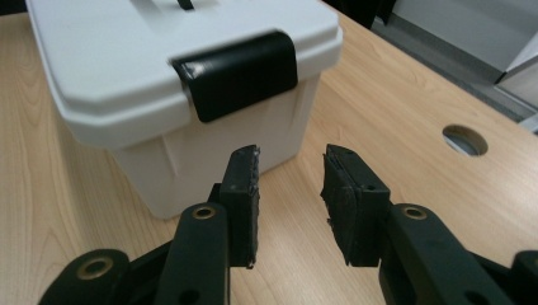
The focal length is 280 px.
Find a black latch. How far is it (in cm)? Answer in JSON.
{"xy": [237, 74], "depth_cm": 15.0}
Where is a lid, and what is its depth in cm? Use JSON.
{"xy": [111, 42], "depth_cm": 15.2}
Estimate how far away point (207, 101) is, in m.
0.15
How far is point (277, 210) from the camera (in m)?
0.25
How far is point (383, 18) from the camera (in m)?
1.82
